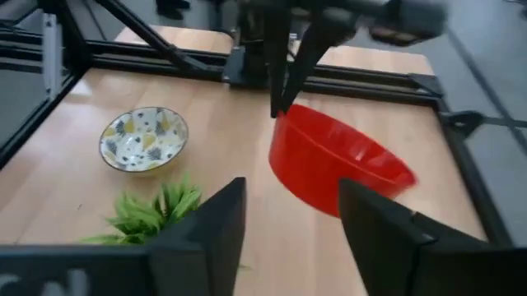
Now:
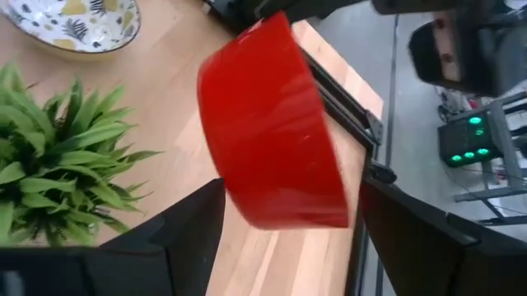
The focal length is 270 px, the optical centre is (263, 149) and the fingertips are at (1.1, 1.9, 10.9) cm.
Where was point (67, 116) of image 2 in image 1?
[166, 204]
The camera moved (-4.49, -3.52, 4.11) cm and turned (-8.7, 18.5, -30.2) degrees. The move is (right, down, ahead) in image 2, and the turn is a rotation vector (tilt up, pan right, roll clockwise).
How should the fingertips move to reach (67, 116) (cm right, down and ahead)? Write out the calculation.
Match in image 1: (166, 204)
Lens distortion: small
Corrected for the turn = (166, 204) rotated by (8.7, -18.5, 30.2) degrees = (48, 78)
Shift in y = 78 - 116 = -38 px
Pixels from centre = 78 - 149 = -71 px
Depth = (focal length · move down - pixels from centre · move ahead) / shift = (270 · (-3.52) - (-71) · 4.11) / (-38) = (-950.4 - (-291.81)) / (-38) = -658.59 / (-38) = 17.3 cm
Right of the camera ≈ -12.7 cm
Down from the camera ≈ -2.2 cm
From the fingertips = (right, down, depth) - fingertips = (-12.7, -2.2, 17.3) - (1.1, 1.9, 10.9) = (-13.8, -4.1, 6.4) cm
Between the fingers? no
